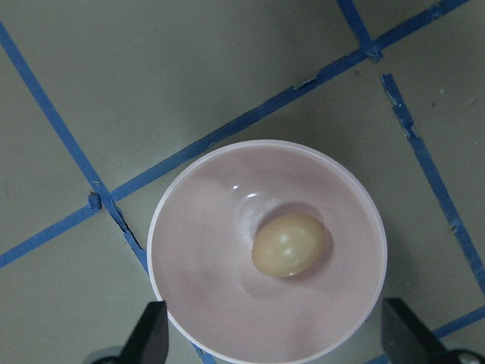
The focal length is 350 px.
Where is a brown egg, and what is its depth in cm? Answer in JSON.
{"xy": [289, 244], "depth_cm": 25.1}
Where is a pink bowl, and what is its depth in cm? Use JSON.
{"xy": [246, 316], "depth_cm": 26.0}
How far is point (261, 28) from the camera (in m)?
0.26
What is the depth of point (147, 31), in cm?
26.5
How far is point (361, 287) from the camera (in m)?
0.23
